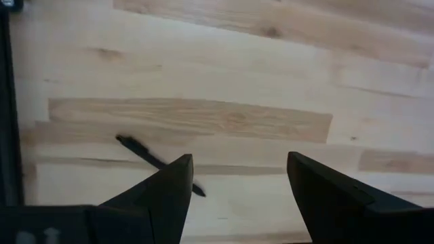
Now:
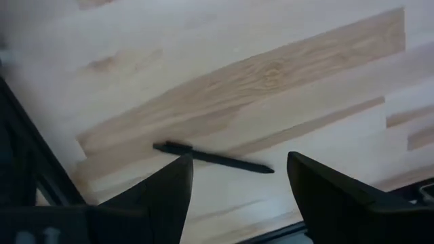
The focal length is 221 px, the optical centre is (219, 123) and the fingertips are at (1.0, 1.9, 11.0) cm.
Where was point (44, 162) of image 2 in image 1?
[5, 108]
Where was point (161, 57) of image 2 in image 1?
[159, 71]
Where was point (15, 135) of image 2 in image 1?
out of view
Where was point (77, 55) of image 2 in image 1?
[90, 38]
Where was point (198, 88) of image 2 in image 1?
[175, 106]
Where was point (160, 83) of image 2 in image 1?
[147, 90]
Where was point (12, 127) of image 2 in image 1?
out of view
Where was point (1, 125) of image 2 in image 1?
out of view
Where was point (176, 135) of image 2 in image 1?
[139, 136]
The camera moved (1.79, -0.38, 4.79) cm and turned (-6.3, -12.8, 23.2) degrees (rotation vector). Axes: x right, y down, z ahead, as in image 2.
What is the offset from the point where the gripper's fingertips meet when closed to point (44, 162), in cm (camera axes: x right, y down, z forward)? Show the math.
In image 1: (5, 108)
Lens distortion: small
Without the rotation = (5, 108) rotated by (6.3, 12.8, -23.2) degrees = (89, 151)
Shift in x = 89 - 44 = 45 px
Pixels from centre = 89 - 219 = -130 px
Depth = (focal length × move right - pixels from centre × move ahead) / shift = (221 × 1.79 - (-130) × 4.79) / 45 = (395.59 - (-622.7)) / 45 = 1018.29 / 45 = 22.6 cm
Right of the camera ≈ -18.2 cm
Down from the camera ≈ 4.0 cm
Offset = (right, down, depth) - fingertips = (-18.2, 4.0, 22.6) - (1.0, 1.9, 11.0) = (-19.2, 2.1, 11.6) cm
Between the fingers? no
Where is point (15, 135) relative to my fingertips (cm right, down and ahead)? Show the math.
In image 1: out of view, so can't triangulate
Estimated depth ≈ 20.3 cm
Right of the camera ≈ -19.0 cm
Down from the camera ≈ 1.1 cm
Offset = (right, down, depth) - fingertips = (-19.0, 1.1, 20.3) - (1.0, 1.9, 11.0) = (-20.0, -0.8, 9.3) cm
Between the fingers? no
